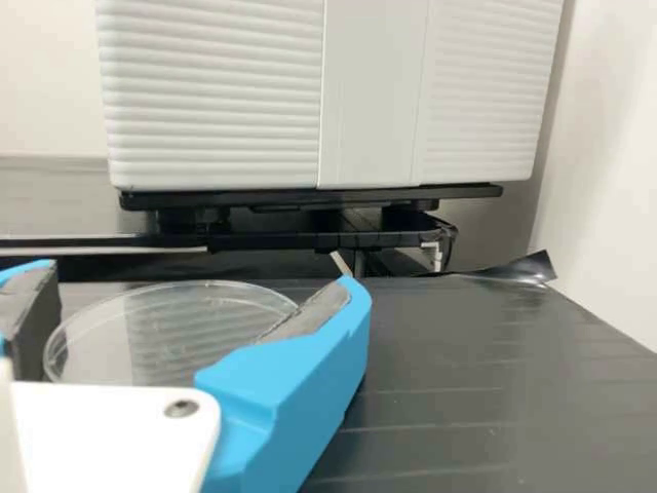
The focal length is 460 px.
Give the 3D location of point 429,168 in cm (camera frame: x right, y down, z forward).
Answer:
(7.0, -5.3, 32.2)

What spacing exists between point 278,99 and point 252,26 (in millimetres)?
41

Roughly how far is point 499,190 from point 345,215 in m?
0.126

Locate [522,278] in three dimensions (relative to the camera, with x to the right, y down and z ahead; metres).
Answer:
(0.105, 0.018, 0.253)

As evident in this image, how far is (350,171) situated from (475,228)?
0.619 ft

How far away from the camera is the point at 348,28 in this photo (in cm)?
27.5

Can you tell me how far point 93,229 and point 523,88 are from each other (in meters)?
0.340

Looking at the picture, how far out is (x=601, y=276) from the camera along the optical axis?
0.335 m

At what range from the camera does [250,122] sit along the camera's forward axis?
0.917ft

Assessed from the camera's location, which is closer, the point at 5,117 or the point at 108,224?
the point at 108,224

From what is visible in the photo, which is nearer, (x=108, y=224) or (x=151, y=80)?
(x=151, y=80)

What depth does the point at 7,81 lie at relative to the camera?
889mm

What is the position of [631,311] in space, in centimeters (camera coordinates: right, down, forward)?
(20.5, 4.5, 31.5)

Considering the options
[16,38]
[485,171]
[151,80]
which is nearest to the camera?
[151,80]

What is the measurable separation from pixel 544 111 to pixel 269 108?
210 mm

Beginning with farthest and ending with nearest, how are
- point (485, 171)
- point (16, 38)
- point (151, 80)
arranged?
1. point (16, 38)
2. point (485, 171)
3. point (151, 80)

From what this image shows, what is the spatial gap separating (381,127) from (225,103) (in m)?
0.100

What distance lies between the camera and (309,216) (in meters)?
0.398

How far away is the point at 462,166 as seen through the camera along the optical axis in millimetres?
328

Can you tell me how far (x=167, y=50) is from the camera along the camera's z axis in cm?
25.5

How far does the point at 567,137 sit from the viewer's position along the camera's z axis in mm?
342

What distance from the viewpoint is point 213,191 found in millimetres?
300

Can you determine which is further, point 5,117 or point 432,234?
point 5,117
